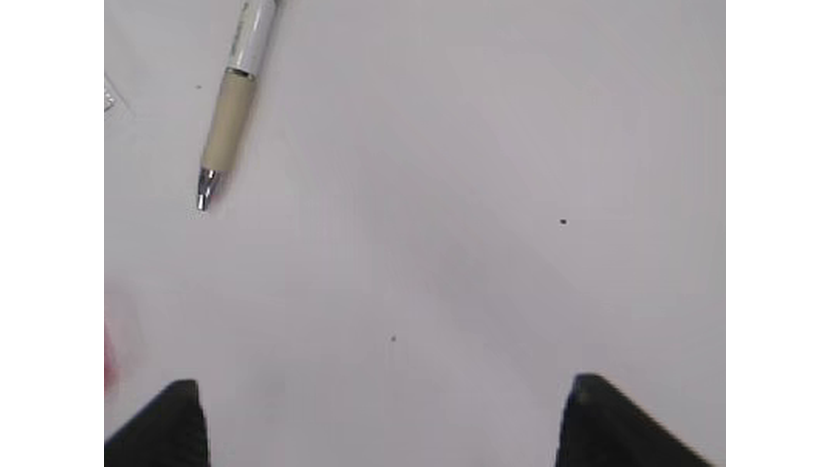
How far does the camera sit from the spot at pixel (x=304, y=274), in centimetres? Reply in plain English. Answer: Around 30 centimetres.
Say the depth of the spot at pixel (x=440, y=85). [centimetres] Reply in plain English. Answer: Roughly 30 centimetres from the viewpoint.
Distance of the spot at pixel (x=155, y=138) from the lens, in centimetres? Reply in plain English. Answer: It's 29 centimetres away.
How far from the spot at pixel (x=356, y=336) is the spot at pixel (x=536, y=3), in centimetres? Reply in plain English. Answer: Best guess: 15 centimetres.
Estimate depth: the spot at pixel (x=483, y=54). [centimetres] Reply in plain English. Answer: It's roughly 30 centimetres from the lens.
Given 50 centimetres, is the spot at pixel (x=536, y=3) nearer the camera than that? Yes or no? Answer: yes
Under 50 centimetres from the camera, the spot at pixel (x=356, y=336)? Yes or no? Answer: yes
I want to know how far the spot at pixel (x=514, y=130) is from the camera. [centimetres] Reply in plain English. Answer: The camera is 30 centimetres from the spot at pixel (x=514, y=130).
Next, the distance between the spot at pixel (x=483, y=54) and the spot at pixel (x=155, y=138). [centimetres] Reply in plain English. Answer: Around 13 centimetres, point to point.
